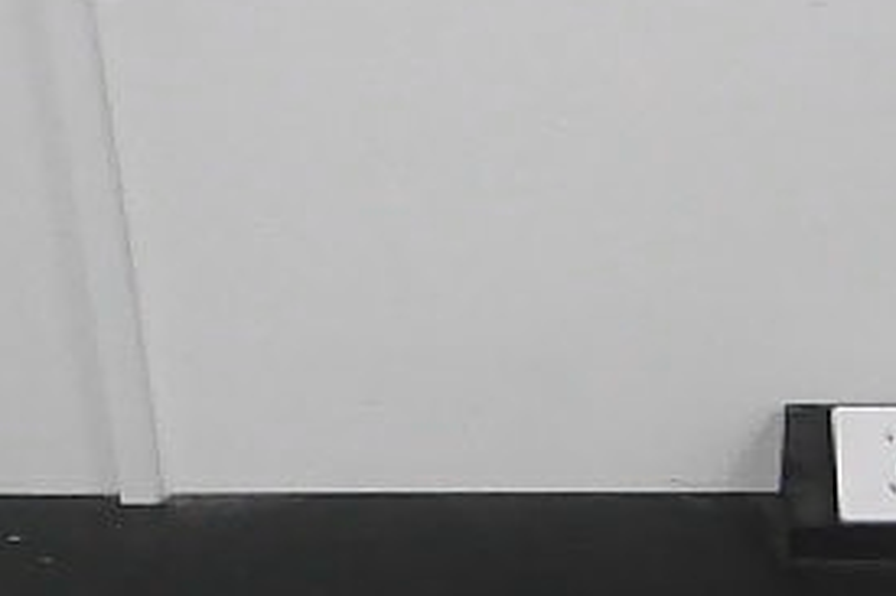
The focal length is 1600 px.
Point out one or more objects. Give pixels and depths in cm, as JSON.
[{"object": "black socket mounting box", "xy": [858, 480], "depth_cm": 102.5}]
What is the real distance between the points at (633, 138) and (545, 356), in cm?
15.9
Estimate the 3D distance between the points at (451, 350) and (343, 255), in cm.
9.3
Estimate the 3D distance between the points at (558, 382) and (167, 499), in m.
0.28
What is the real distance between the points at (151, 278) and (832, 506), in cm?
46.3
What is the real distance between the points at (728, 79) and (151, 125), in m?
0.36
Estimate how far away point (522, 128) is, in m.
1.00
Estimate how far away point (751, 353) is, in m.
1.06
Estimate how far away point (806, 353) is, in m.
1.07
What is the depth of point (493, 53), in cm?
97.8
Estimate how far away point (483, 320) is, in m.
1.05
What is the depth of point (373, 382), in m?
1.07
